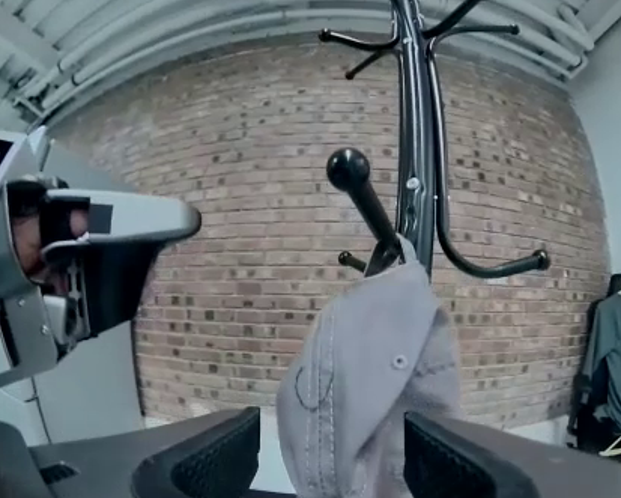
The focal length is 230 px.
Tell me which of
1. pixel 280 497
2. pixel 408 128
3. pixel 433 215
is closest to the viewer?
pixel 433 215

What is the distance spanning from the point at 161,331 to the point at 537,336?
178.1cm

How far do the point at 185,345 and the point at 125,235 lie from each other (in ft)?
3.229

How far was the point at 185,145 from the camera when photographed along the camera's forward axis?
1.066 metres

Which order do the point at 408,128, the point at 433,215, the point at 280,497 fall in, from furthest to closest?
1. the point at 280,497
2. the point at 408,128
3. the point at 433,215

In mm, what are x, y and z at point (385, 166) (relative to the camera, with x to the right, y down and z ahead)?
(310, -359, 937)

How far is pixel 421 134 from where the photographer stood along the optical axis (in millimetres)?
225

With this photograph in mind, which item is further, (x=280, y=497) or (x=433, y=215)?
(x=280, y=497)

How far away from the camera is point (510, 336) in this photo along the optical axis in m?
0.738

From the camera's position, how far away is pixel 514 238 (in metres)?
0.818

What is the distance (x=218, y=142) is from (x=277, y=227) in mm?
535

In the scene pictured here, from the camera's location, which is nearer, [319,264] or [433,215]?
[433,215]

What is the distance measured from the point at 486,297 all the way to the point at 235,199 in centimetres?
115.1

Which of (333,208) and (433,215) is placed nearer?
(433,215)

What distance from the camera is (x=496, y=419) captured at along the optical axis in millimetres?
661

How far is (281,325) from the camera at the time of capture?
861mm

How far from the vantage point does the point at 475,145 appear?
917 mm

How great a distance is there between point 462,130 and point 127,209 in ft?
4.218

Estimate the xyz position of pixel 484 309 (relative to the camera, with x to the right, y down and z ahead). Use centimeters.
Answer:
(73.7, 22.3, 77.8)

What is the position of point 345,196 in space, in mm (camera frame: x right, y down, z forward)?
(138, -216, 929)

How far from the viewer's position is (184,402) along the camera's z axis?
2.762ft

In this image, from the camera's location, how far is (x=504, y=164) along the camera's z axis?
34.91 inches

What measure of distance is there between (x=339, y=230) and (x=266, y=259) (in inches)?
12.18
